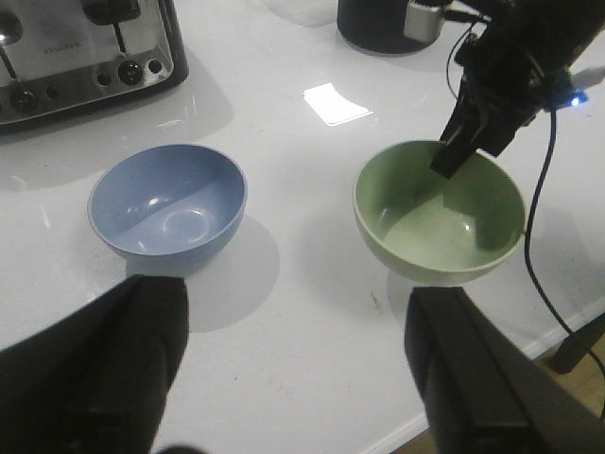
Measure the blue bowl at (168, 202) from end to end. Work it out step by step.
Real span ≈ 13.1 cm
Endpoints: (113, 250), (231, 160)
Span in the image = √((231 − 113)² + (250 − 160)²) = 148 px
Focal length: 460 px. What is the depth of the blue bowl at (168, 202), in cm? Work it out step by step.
Distance = focal length × real span ÷ span in the image = 460 × 13.1 ÷ 148 = 40.7 cm
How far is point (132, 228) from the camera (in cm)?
42.7
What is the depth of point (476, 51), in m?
0.33
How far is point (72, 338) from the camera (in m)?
0.08
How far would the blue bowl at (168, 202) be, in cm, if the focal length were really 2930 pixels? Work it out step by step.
Distance = focal length × real span ÷ span in the image = 2930 × 13.1 ÷ 148 = 259.3 cm
